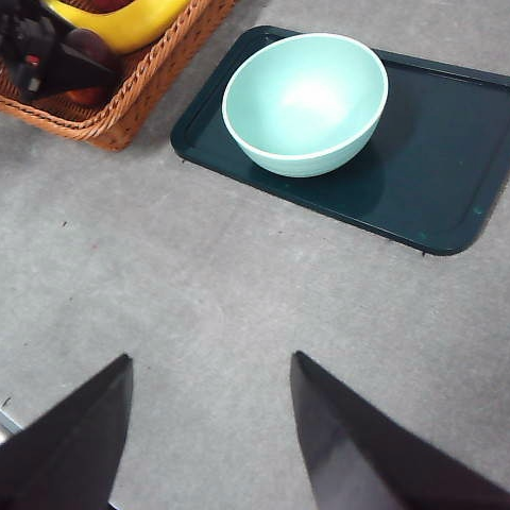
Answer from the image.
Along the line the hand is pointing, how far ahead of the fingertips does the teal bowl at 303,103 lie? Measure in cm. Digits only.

32.1

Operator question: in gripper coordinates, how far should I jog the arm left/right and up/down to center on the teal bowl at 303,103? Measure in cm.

7.9 to the right, 4.4 up

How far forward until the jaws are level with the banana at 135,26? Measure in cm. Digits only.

41.6

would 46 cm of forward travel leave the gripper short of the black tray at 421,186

no

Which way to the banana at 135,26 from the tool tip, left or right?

left

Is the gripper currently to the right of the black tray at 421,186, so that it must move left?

no

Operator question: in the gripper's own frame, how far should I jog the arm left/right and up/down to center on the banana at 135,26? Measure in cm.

7.2 to the left, 11.0 up

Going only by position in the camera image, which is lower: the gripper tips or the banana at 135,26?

the gripper tips

